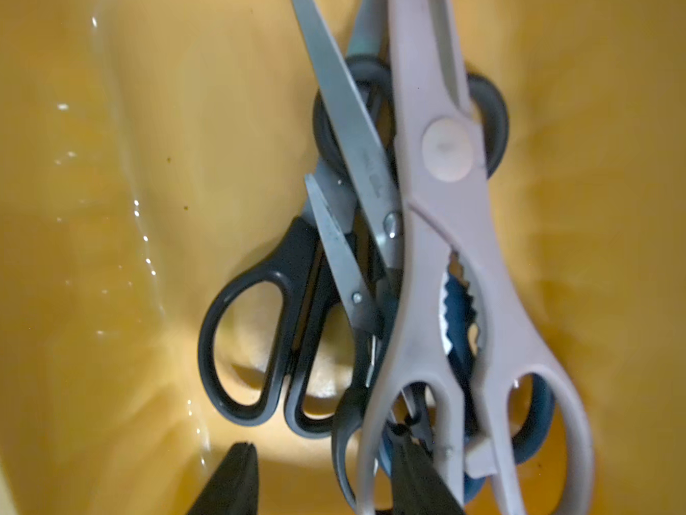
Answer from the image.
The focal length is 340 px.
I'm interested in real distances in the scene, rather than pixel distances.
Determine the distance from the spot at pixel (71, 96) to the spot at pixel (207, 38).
The distance is about 4.8 centimeters.
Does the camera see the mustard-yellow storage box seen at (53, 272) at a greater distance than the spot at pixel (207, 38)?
no
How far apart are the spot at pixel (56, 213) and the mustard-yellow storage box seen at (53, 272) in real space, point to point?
I get 1.8 centimeters.
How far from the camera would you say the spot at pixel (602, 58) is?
Its depth is about 8.5 centimeters.
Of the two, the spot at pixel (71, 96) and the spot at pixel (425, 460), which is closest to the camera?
The closer one is the spot at pixel (425, 460).
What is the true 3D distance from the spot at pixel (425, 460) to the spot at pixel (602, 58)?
Close to 9.9 centimeters.
